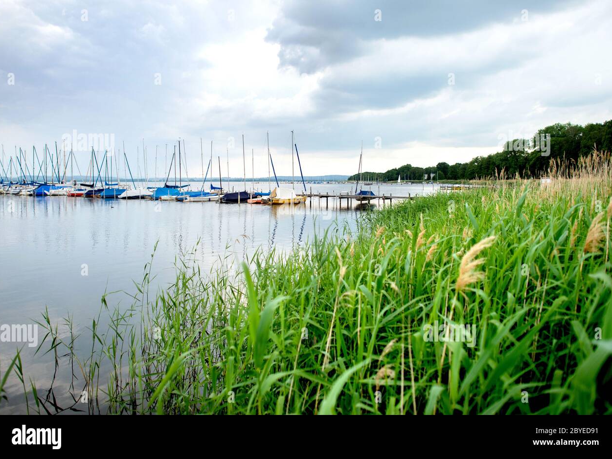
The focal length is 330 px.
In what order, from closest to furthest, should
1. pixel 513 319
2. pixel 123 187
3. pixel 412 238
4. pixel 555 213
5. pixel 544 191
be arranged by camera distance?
1. pixel 513 319
2. pixel 412 238
3. pixel 555 213
4. pixel 544 191
5. pixel 123 187

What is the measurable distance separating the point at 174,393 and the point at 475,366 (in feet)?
13.8

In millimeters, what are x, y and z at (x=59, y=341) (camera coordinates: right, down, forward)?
(-5297, 2402, 7043)

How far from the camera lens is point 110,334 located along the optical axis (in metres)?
7.35

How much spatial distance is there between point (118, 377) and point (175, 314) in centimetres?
181

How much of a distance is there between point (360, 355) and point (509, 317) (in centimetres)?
104

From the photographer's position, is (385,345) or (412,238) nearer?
(385,345)

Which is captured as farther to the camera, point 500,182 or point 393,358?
point 500,182

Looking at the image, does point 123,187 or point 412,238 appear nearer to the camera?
point 412,238

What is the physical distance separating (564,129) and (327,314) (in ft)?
311

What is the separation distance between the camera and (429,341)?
269cm

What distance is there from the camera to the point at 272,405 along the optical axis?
2.84m

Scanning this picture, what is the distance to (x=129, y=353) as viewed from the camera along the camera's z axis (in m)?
5.73

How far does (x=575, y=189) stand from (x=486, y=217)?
3144 mm

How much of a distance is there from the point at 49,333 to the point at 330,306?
24.9 ft

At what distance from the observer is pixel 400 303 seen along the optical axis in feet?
10.9

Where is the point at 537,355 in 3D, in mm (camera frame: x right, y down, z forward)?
(1916, 1037, 2717)

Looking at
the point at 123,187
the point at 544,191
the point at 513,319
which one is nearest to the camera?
the point at 513,319

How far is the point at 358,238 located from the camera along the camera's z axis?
23.4 feet

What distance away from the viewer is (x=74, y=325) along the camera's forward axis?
27.3 ft

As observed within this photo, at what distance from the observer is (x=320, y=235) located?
1892 cm

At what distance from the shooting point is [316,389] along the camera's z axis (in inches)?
123

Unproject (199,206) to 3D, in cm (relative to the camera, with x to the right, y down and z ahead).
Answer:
(-1700, -362, 5231)
